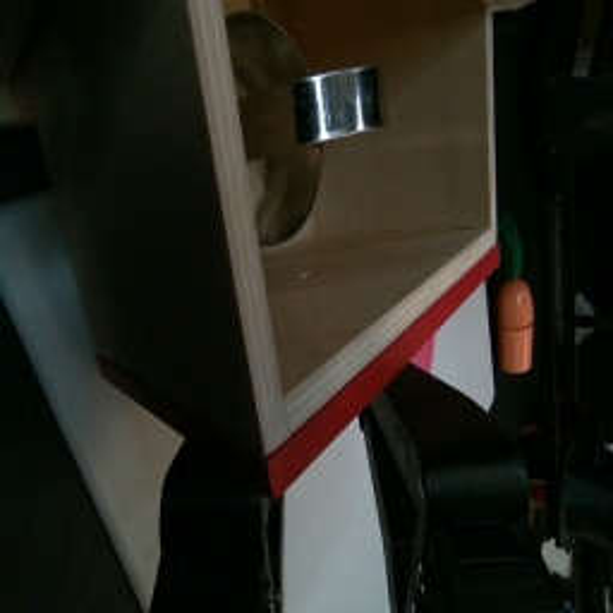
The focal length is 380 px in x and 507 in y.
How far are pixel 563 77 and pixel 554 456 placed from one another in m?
0.33

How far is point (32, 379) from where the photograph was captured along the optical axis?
0.12 meters

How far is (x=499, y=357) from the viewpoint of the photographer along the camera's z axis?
323mm

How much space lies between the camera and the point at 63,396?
12.3cm

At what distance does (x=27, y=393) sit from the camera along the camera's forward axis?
0.12 metres

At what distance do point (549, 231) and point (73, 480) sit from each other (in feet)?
1.52

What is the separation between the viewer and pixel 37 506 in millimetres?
123

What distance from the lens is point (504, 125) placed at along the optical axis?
32.2 cm

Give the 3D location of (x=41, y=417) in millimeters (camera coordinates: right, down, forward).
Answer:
(-87, 27, 122)

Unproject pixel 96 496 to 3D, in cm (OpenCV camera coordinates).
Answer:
(-7.5, 5.1, 13.3)

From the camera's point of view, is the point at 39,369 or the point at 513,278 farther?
the point at 513,278

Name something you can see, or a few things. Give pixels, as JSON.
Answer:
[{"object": "round metal cutter", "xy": [341, 101]}]

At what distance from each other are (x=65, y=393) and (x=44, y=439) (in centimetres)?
1.3

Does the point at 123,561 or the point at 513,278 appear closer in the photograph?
the point at 123,561

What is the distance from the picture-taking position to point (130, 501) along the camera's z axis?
14.0cm

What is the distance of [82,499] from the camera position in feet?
0.43

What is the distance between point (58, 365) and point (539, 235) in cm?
45.8
